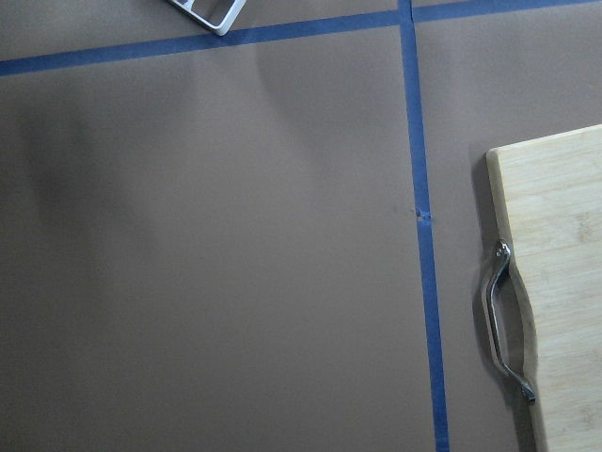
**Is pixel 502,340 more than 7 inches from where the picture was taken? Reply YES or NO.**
YES

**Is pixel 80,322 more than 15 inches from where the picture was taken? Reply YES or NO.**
NO

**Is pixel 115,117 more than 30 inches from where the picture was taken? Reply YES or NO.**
NO

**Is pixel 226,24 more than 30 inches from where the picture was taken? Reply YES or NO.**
NO

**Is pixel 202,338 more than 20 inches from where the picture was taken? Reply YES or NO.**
NO

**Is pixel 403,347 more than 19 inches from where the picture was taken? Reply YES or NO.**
NO

